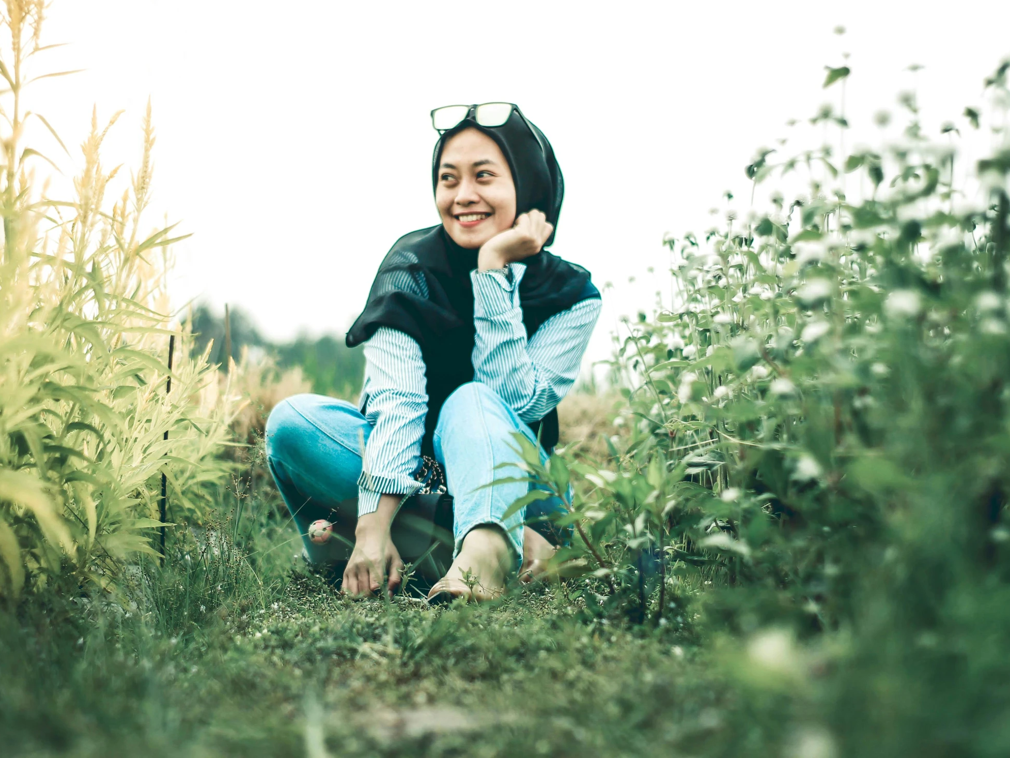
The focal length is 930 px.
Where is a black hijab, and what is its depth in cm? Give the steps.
Pixel: (446, 277)
Edges: (422, 450), (545, 139)
Size in the image = √((545 − 422)² + (450 − 139)²) = 334 px
Physical size ≈ 55.6 cm
Distance from the camera = focal length × physical size / size in the image = 930 × 55.6 / 334 = 154.8 cm
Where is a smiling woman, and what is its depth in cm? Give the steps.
Pixel: (448, 380)
Edges: (387, 585), (529, 122)
Size in the image = √((529 − 387)² + (585 − 122)²) = 484 px
Physical size ≈ 76.2 cm
Distance from the camera = focal length × physical size / size in the image = 930 × 76.2 / 484 = 146.4 cm
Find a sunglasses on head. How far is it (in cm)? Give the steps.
Pixel: (472, 113)
Edges: (430, 119), (520, 110)
Size in the image = √((520 − 430)² + (119 − 110)²) = 90 px
Physical size ≈ 14.8 cm
Distance from the camera = focal length × physical size / size in the image = 930 × 14.8 / 90 = 152.9 cm
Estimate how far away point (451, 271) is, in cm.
155.7
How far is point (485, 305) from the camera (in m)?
1.466
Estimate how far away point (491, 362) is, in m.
1.475
